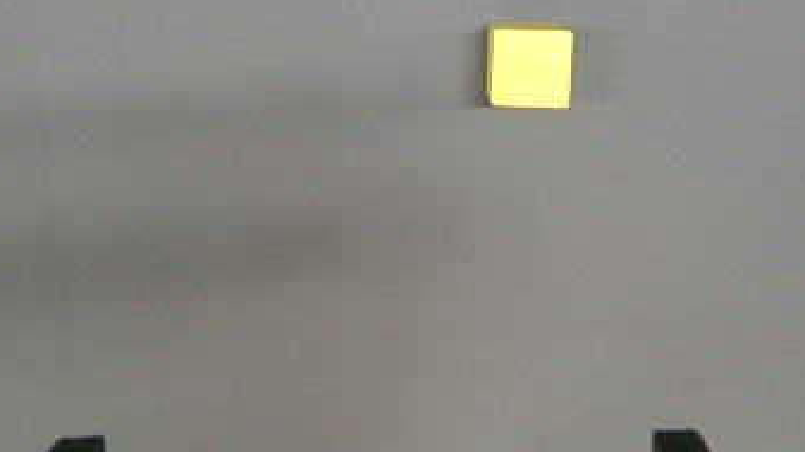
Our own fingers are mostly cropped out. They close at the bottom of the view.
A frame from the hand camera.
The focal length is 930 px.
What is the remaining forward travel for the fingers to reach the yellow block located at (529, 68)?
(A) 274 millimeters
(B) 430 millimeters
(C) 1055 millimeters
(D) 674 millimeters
B
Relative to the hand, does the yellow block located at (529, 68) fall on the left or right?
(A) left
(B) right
B
